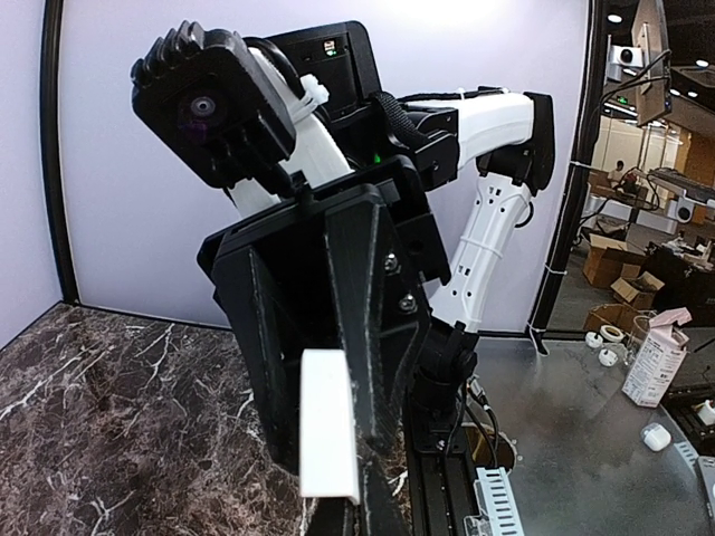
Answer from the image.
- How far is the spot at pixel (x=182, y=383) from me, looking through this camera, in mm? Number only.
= 519
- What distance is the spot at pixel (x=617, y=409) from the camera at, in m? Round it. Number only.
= 0.51
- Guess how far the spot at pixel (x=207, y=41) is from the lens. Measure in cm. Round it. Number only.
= 9
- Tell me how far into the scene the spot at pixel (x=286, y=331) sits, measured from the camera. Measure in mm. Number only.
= 125
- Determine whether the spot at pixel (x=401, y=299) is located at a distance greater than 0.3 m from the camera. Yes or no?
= No
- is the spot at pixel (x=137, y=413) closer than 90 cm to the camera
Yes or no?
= Yes
